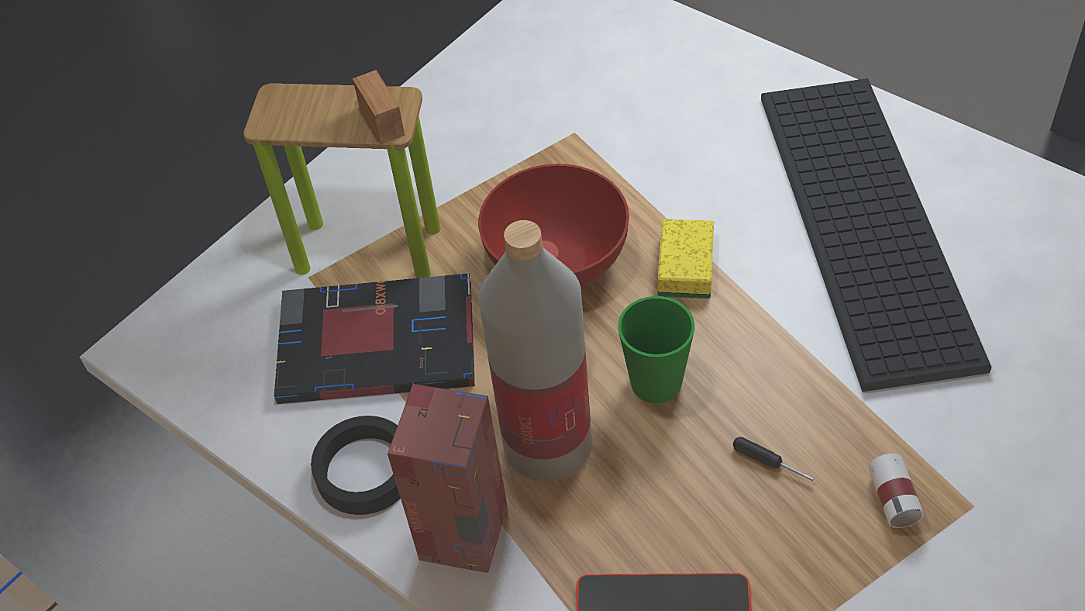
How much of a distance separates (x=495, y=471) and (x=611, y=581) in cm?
14.5

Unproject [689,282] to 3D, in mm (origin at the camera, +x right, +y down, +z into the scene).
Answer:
(154, -24, 1390)

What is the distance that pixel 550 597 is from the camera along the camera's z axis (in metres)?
1.205

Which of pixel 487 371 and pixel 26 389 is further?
pixel 26 389

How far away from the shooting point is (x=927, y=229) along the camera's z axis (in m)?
1.429

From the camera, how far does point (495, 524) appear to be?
1.224 metres

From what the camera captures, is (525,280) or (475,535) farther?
(475,535)

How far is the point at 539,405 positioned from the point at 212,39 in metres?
1.849

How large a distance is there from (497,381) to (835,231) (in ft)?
1.512

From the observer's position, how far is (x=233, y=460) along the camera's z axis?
4.335ft

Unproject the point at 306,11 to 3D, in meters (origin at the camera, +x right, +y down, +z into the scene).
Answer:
(-0.501, -0.625, 2.808)

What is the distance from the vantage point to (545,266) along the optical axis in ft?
3.556

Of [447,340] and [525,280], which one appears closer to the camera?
[525,280]

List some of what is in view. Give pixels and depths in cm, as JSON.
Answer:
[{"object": "book", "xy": [374, 339], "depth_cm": 138.6}]

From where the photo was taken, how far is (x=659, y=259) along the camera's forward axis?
4.620ft

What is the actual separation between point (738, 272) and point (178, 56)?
67.07 inches

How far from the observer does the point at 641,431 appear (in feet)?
4.295

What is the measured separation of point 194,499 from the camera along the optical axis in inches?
81.49
